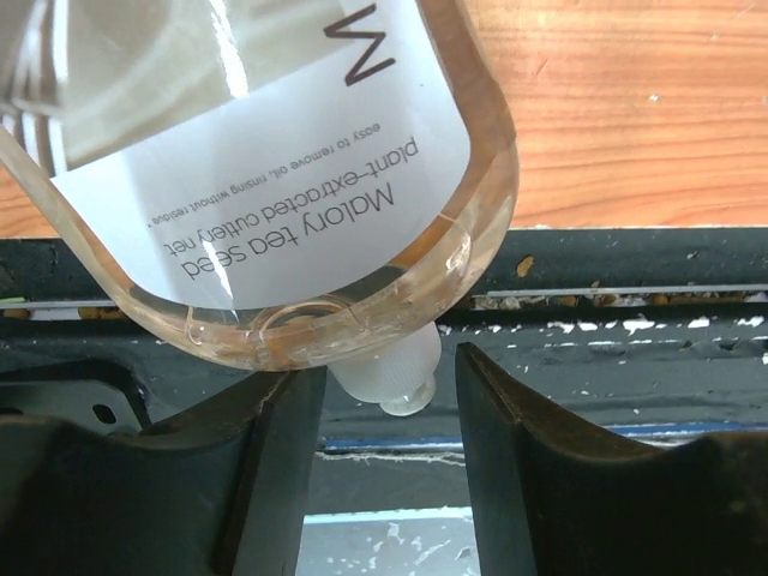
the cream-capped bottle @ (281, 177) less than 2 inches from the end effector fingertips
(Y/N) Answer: N.
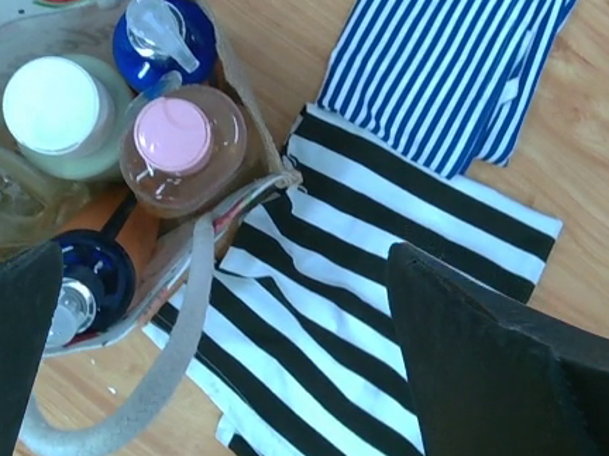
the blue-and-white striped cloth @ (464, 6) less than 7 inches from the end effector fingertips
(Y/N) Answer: N.
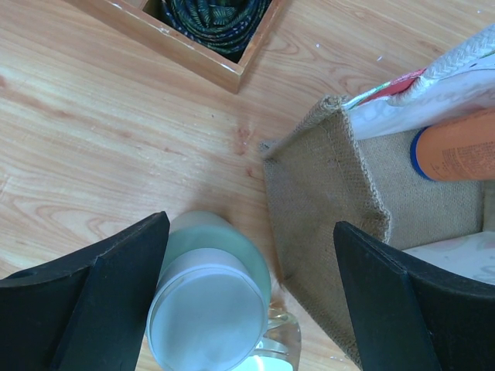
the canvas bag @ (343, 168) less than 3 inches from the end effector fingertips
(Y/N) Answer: Y.
